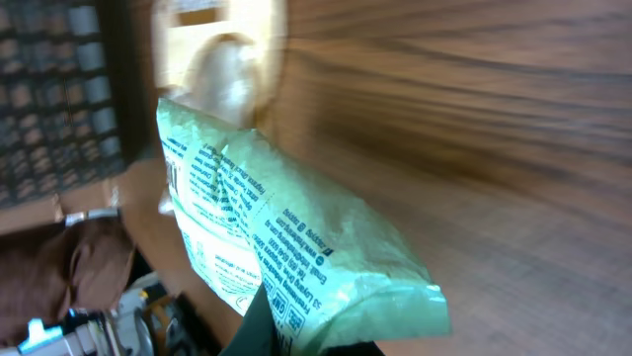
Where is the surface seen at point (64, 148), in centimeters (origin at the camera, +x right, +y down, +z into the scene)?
(-28.8, -3.2, 36.7)

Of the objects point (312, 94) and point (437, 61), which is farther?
point (312, 94)

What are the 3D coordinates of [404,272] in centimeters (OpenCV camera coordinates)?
(2.0, 2.1, 7.0)

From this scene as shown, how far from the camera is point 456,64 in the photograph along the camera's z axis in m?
0.120

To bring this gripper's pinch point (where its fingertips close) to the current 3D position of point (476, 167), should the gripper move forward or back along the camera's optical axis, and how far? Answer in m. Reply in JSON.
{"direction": "forward", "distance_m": 0.028}

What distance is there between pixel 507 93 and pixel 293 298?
3.88 inches

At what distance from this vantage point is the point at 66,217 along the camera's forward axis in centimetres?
74.9

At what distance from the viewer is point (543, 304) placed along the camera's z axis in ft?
0.379

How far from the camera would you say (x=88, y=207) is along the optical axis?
2.534 ft

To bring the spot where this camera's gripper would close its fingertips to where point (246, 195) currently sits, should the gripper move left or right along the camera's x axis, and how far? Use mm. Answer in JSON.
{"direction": "left", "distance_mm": 19}

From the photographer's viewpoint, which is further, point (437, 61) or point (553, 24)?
point (437, 61)

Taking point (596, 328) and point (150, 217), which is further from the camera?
point (150, 217)

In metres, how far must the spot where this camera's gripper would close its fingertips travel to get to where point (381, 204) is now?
0.079

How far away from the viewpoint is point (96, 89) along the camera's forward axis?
1.225 ft

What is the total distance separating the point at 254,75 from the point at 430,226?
0.133 m

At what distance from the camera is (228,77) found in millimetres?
211

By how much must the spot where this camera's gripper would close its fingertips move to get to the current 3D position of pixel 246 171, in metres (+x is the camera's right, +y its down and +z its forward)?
(-0.020, -0.036, 0.000)

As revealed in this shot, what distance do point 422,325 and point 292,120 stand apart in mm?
150

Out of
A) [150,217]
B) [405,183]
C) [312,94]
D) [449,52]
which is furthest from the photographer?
[150,217]

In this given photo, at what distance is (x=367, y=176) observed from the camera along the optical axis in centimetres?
16.5

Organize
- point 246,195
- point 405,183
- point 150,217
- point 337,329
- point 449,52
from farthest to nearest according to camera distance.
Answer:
point 150,217, point 405,183, point 449,52, point 246,195, point 337,329

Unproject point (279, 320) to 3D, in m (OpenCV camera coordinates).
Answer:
(-0.007, 0.030, 0.067)

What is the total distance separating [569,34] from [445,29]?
0.128 ft

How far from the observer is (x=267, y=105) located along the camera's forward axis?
0.213 metres

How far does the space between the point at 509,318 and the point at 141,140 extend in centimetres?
44.8

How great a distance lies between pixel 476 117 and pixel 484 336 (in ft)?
0.305

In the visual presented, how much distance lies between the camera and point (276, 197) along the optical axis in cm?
8.5
